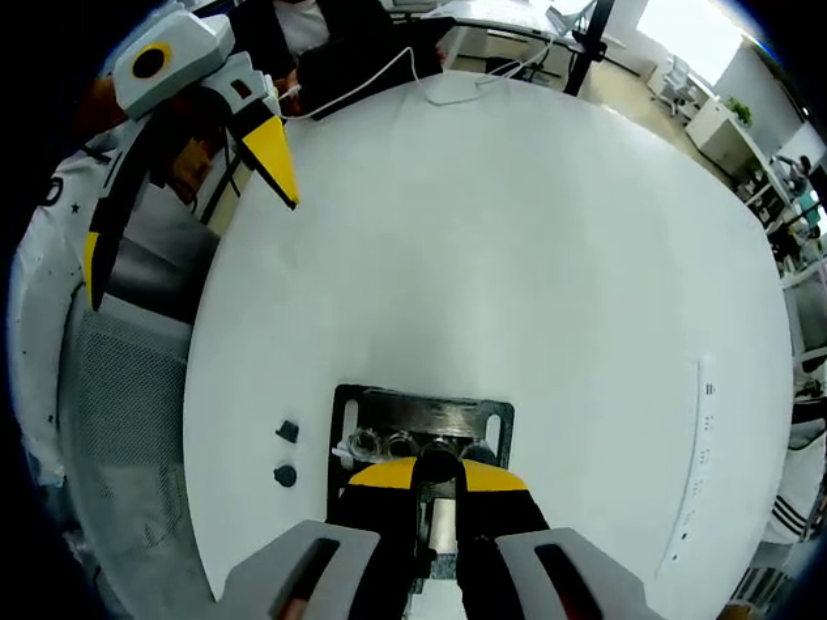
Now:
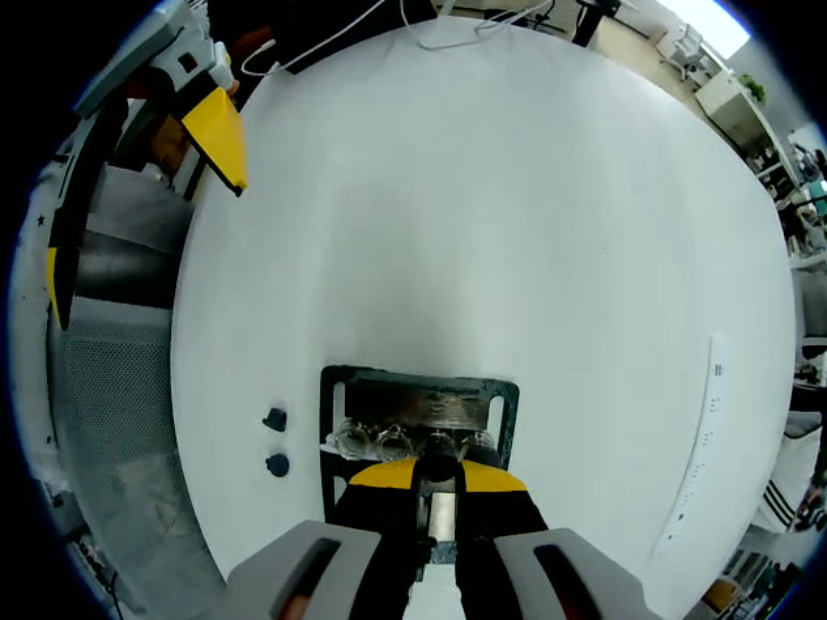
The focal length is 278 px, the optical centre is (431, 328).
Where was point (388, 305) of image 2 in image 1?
[397, 331]
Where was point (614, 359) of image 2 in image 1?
[604, 379]
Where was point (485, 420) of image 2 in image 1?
[483, 430]
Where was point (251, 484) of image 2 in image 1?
[258, 493]
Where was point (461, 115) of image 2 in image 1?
[463, 163]
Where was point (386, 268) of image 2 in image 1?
[395, 299]
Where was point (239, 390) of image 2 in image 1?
[254, 403]
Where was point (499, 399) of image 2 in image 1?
[496, 418]
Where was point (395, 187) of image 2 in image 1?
[404, 228]
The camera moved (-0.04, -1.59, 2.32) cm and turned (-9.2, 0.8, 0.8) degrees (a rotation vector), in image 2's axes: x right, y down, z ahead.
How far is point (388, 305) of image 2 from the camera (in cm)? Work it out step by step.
Match in image 1: (397, 331)
Lens distortion: small
Without the rotation = (397, 331) rotated by (9.2, -0.8, -0.8) degrees = (392, 287)
Shift in y = 287 - 305 = -18 px
Pixels from centre = 287 - 328 = -41 px
Depth = (focal length * move down - pixels from centre * move ahead) / shift = (278 * (-1.59) - (-41) * 2.32) / (-18) = (-442.02 - (-95.12)) / (-18) = -346.9 / (-18) = 19.3 cm
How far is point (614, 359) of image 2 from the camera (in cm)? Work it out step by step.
Match in image 1: (604, 379)
Lens distortion: too large to triangulate
Estimated depth ~ 19.0 cm
